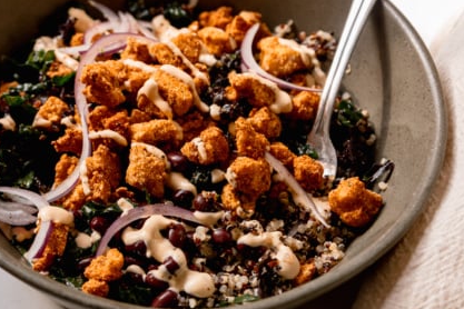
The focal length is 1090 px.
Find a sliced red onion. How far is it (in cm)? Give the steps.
Pixel: (144, 215)
Edges: (98, 241), (190, 210)
Span in the image = √((190 − 98)² + (241 − 210)²) = 97 px
Physical span ≈ 3.8 cm
Depth = focal length × physical span / span in the image = 1090 × 3.8 / 97 = 42.7 cm
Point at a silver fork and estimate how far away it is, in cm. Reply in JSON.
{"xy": [354, 30], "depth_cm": 46.0}
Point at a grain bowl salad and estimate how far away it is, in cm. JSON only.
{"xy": [174, 156], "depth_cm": 44.1}
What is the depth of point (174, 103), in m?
0.45
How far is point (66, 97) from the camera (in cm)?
47.4
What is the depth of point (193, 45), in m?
0.48
